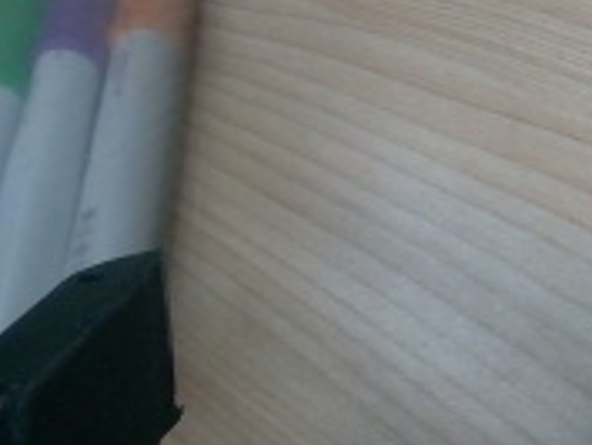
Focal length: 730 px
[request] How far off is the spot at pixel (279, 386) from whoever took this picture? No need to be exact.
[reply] 5 in.
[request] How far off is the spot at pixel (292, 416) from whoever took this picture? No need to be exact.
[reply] 5 in.
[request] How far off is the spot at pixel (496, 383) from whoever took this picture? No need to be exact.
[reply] 5 in.
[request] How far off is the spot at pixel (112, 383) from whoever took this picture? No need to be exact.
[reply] 3 in.
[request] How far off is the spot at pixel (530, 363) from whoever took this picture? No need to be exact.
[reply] 5 in.
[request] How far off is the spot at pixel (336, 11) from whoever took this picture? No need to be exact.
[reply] 8 in.
